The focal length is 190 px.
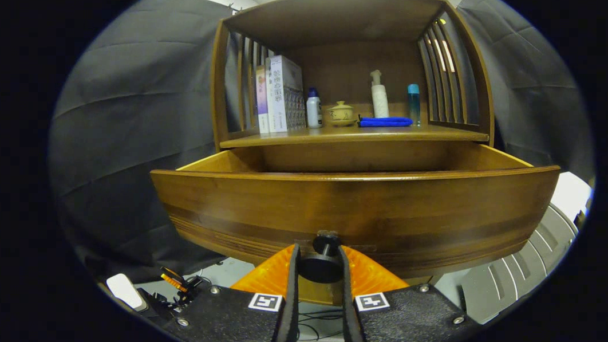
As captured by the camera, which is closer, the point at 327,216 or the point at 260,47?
the point at 327,216

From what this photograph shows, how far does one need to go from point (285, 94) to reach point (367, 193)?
46.4 centimetres

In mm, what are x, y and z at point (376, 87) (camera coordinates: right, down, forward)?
(228, -307, 515)

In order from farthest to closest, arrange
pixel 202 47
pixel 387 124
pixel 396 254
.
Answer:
pixel 202 47 > pixel 387 124 > pixel 396 254

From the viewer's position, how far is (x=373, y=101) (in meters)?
0.536

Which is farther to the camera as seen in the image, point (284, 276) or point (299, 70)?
point (299, 70)

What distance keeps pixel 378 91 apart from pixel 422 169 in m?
0.318

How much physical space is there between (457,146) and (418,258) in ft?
1.041

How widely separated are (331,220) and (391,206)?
53 mm

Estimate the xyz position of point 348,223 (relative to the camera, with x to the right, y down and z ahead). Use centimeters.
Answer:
(3.9, 5.3, 15.5)

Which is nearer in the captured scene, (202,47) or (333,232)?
(333,232)

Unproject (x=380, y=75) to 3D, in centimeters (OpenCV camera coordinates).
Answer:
(27.1, -39.7, 55.8)

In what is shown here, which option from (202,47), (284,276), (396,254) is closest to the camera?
(284,276)

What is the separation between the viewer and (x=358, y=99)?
2.010ft

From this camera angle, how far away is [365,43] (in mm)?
514

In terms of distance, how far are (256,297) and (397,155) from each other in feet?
1.392

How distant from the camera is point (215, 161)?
323mm

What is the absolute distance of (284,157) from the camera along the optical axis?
1.587 feet

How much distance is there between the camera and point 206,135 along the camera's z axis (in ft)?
2.967

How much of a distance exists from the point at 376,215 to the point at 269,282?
0.102 meters

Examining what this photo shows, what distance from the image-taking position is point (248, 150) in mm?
424

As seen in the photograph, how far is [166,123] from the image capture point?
688 millimetres

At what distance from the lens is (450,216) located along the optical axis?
4.92 inches
